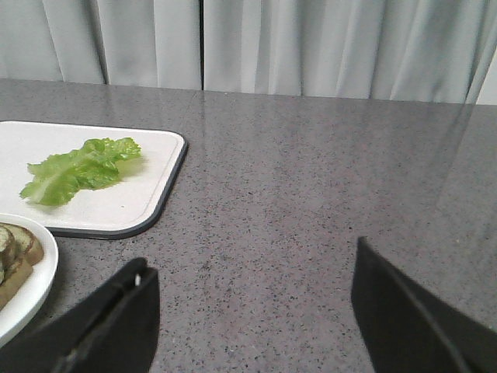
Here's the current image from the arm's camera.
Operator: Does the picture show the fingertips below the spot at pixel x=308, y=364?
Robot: no
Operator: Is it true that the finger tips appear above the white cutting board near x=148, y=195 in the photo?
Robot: no
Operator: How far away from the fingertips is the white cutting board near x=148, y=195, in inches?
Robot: 14.0
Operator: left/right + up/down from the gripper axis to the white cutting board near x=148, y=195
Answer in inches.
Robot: left by 4.7, down by 4.2
